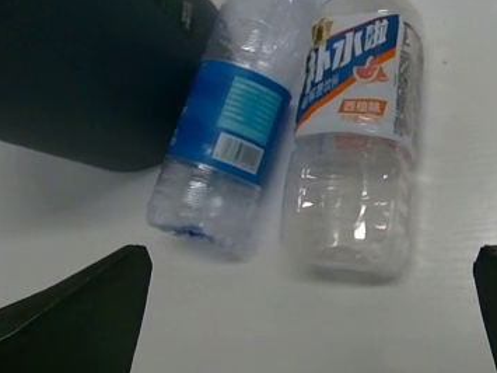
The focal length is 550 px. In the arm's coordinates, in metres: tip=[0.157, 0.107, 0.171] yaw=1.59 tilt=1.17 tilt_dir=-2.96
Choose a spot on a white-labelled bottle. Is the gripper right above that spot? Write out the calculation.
White-labelled bottle: pixel (353, 125)
Spot straight below the gripper: (430, 303)
Error right in the picture ~ -0.023 m
Error up in the picture ~ 0.089 m
Picture right, in the arm's axes = (cos(yaw), sin(yaw)) = (cos(1.59), sin(1.59)) = (-0.019, 1.000)
Picture up, in the arm's axes = (-sin(yaw), cos(yaw)) = (-1.000, -0.019)
Move = error right * picture right + error up * picture up = -0.023 * (-0.019, 1.000) + 0.089 * (-1.000, -0.019) = (-0.089, -0.025) m
Goal = tip + move = (0.157, 0.107) + (-0.089, -0.025) = (0.068, 0.082) m
Distance to move = sqrt((-0.089)**2 + (-0.025)**2) = 0.092 m
Lined up (within 0.02 m)? 0.092 >= 0.02, so no
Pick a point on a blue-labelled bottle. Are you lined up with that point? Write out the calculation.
Blue-labelled bottle: pixel (230, 106)
Spot straight below the gripper: (430, 303)
Error right in the picture ~ -0.099 m
Error up in the picture ~ 0.114 m
Picture right, in the arm's axes = (cos(yaw), sin(yaw)) = (cos(1.59), sin(1.59)) = (-0.019, 1.000)
Picture up, in the arm's axes = (-sin(yaw), cos(yaw)) = (-1.000, -0.019)
Move = error right * picture right + error up * picture up = -0.099 * (-0.019, 1.000) + 0.114 * (-1.000, -0.019) = (-0.112, -0.101) m
Goal = tip + move = (0.157, 0.107) + (-0.112, -0.101) = (0.045, 0.006) m
Distance to move = sqrt((-0.112)**2 + (-0.101)**2) = 0.151 m
Lined up (within 0.02 m)? 0.151 >= 0.02, so no
